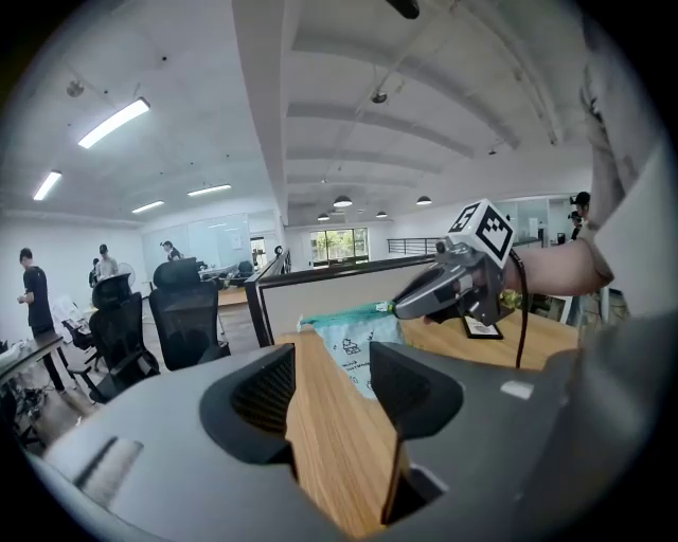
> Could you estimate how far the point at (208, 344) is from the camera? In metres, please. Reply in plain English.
About 0.77 m from the camera.
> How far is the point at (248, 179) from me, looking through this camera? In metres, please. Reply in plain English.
It's 4.49 m away.
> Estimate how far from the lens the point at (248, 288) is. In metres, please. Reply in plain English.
It's roughly 0.76 m from the lens.
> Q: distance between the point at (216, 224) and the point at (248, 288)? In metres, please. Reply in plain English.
Around 5.20 m.
